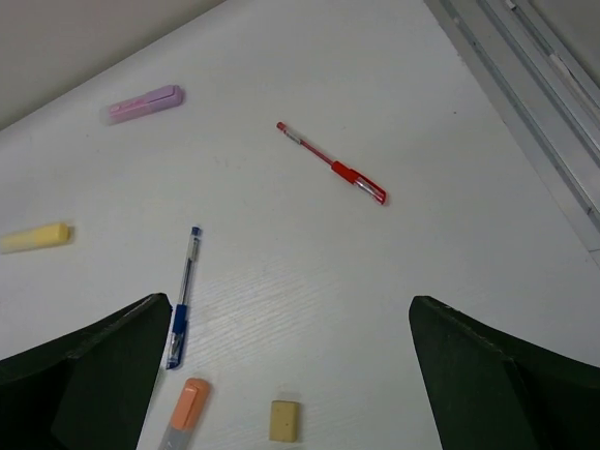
What is the distance that the fingertips are from the red pen near column 332, row 163 (centimetres)? Reply in plain English. The fingertips are 28.3 centimetres from the red pen near column 332, row 163.
In the photo, does the orange-capped highlighter near column 177, row 436 appear to the left of the hand? Write 1 for yes and 0 for no. 1
How far away from the fingertips is the blue pen near column 183, row 300 (centimetres)? Reply in plain English. 29.3 centimetres away.
Robot, how far are your fingertips from the metal rail near column 539, row 114 (centimetres)? Reply in plain English. Distance is 35.8 centimetres.
